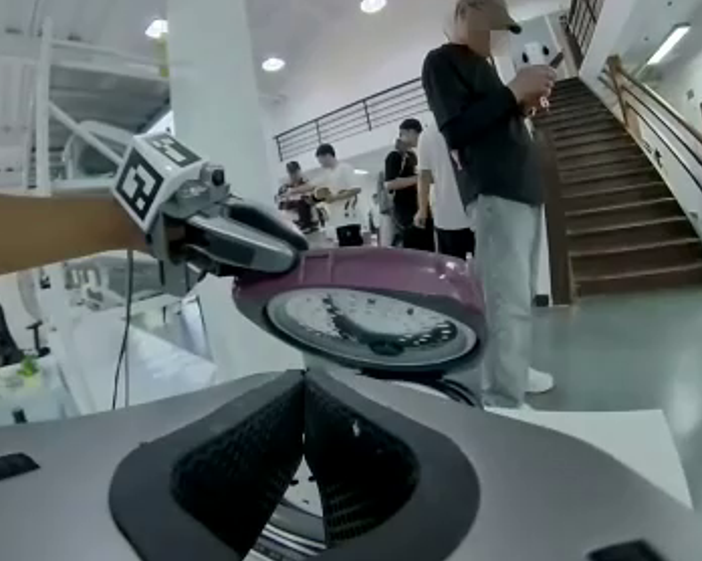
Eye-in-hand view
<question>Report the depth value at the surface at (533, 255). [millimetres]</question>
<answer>1046 mm</answer>
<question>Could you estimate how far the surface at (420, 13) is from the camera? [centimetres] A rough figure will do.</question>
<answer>471 cm</answer>
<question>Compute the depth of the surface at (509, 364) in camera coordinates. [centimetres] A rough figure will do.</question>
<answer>105 cm</answer>
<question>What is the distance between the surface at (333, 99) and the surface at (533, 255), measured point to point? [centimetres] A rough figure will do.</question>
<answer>650 cm</answer>
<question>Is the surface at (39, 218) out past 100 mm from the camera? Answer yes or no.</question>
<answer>Yes</answer>
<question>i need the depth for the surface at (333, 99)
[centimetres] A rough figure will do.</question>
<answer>609 cm</answer>
